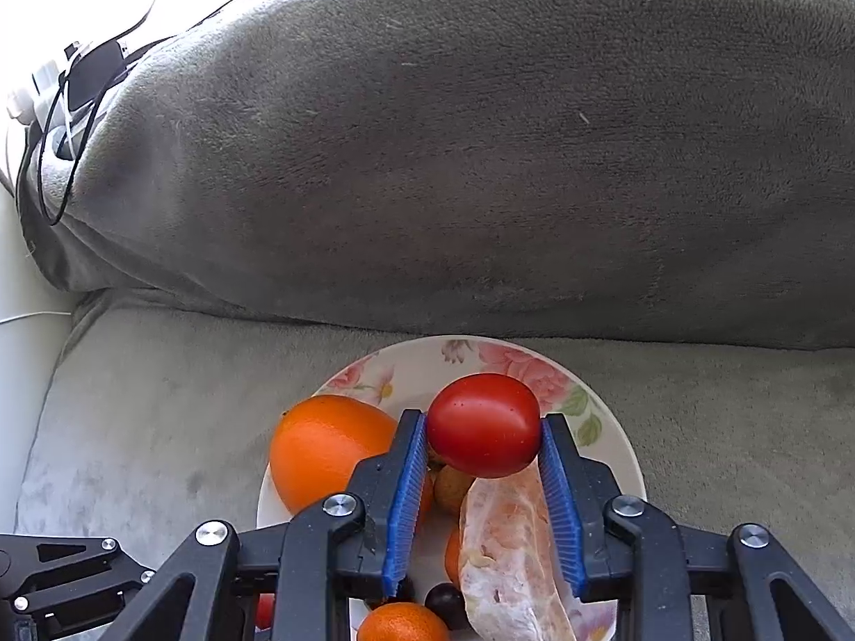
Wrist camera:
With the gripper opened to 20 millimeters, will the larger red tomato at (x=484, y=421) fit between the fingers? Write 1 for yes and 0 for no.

0

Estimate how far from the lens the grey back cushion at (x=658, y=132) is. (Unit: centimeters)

11.4 centimeters.

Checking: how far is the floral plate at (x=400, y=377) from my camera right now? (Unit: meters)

0.212 meters.

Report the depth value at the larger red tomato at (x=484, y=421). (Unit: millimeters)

110 millimeters.

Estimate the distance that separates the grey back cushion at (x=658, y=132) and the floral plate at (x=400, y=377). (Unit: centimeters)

16.1 centimeters.

